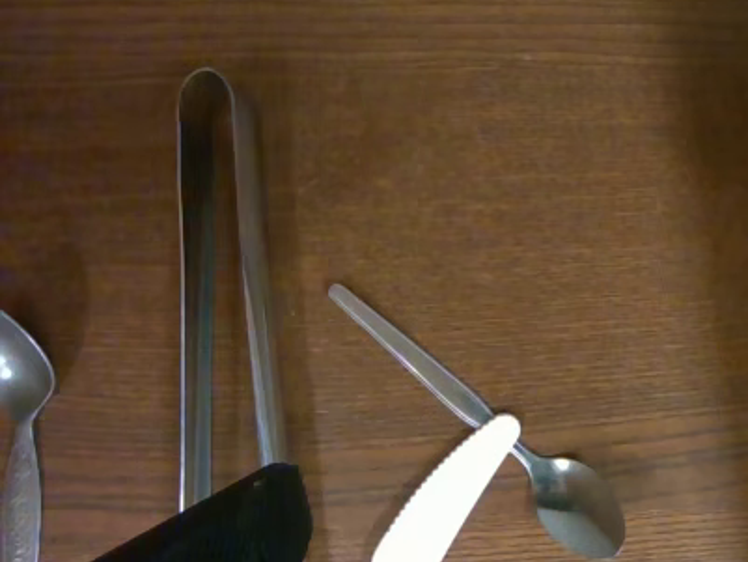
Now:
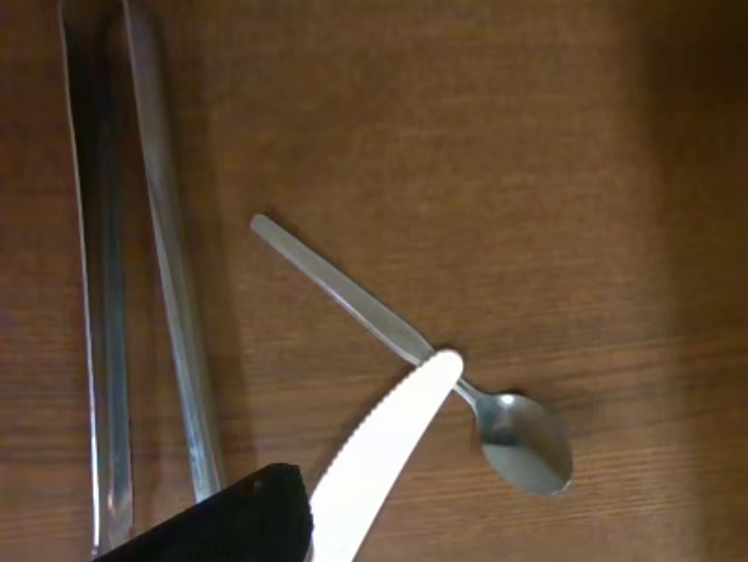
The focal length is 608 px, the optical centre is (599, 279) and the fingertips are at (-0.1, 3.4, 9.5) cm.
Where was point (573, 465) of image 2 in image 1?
[625, 530]
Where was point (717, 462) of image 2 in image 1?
out of view
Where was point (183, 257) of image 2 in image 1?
[267, 322]
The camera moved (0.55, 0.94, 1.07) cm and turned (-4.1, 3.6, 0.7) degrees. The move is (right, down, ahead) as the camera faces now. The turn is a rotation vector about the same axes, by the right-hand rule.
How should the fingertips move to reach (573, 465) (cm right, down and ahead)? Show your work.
Match in image 1: (625, 530)
Lens distortion: small
Without the rotation = (625, 530) rotated by (4.1, -3.6, -0.7) degrees = (589, 480)
Shift in x = 589 - 573 = 16 px
Pixels from centre = 589 - 599 = -10 px
Depth = (focal length * move right - pixels from centre * move ahead) / shift = (608 * 0.55 - (-10) * 1.07) / 16 = (334.4 - (-10.7)) / 16 = 345.1 / 16 = 21.6 cm
Right of the camera = (x - centre x) * depth / focal length = (573 - 599) * 21.6 / 608 = -0.9 cm
Down from the camera = (y - centre y) * depth / focal length = (465 - 279) * 21.6 / 608 = 6.6 cm
From the fingertips = (right, down, depth) - fingertips = (-0.9, 6.6, 21.6) - (-0.1, 3.4, 9.5) = (-0.8, 3.2, 12.1) cm
Between the fingers? no
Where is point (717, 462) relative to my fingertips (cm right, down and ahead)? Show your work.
Match in image 1: out of view, so can't triangulate
Estimated depth ~ 22.6 cm
Right of the camera = (x - centre x) * depth / focal length = (717 - 599) * 22.6 / 608 = 4.4 cm
Down from the camera = (y - centre y) * depth / focal length = (462 - 279) * 22.6 / 608 = 6.8 cm
From the fingertips = (right, down, depth) - fingertips = (4.4, 6.8, 22.6) - (-0.1, 3.4, 9.5) = (4.5, 3.4, 13.1) cm
Between the fingers? no
